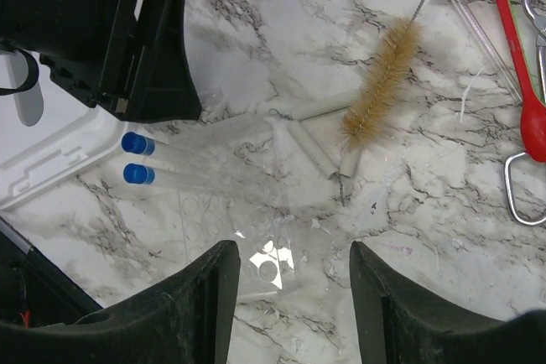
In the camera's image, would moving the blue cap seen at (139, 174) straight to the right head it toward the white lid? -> No
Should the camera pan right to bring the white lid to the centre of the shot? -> No
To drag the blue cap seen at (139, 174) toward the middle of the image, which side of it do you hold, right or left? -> Right
